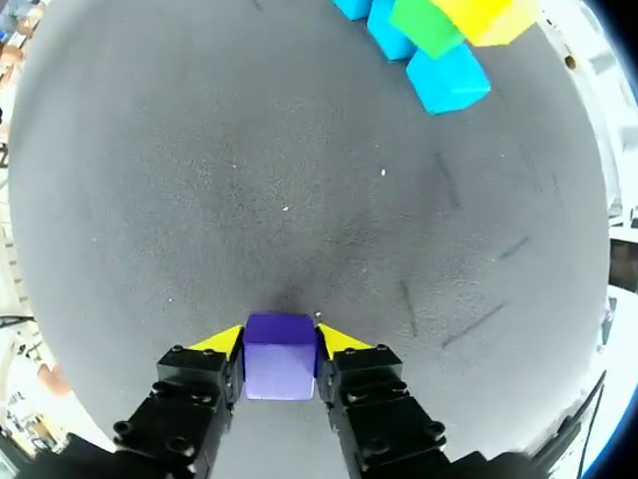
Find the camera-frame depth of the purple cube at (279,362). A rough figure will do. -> roughly 9 cm
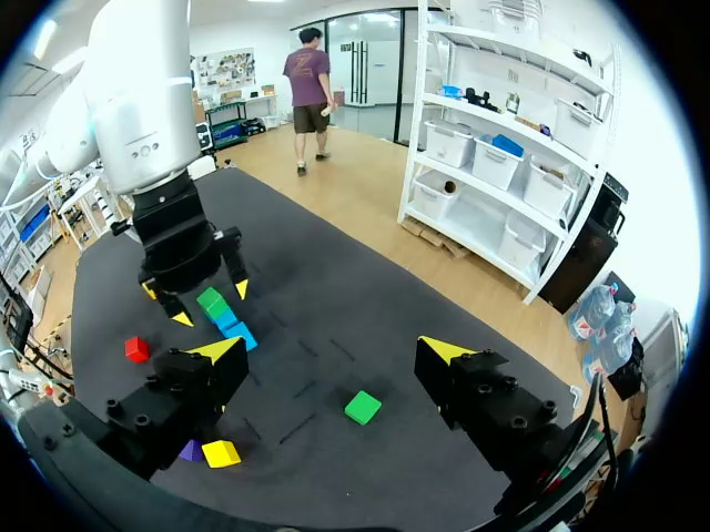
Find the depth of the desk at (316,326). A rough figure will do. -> roughly 33 cm
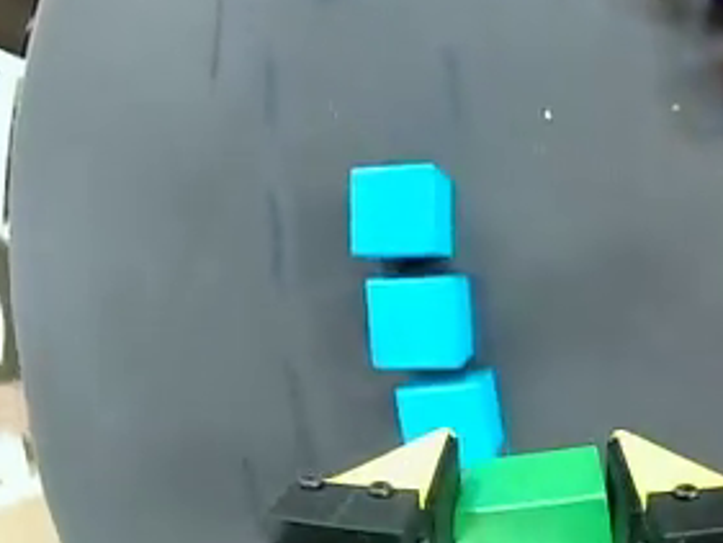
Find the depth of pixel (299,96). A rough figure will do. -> roughly 23 cm
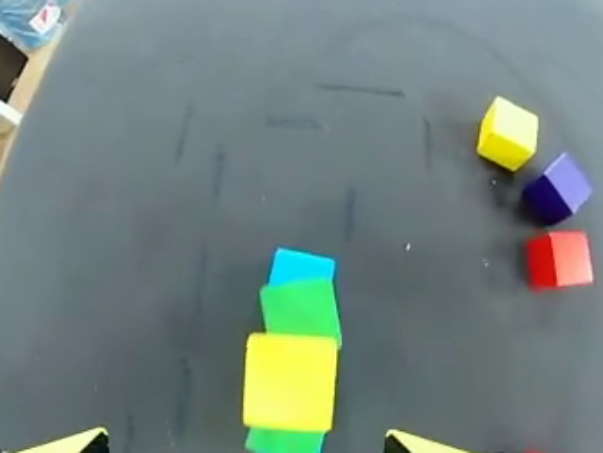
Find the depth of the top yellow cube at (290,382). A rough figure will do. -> roughly 12 cm
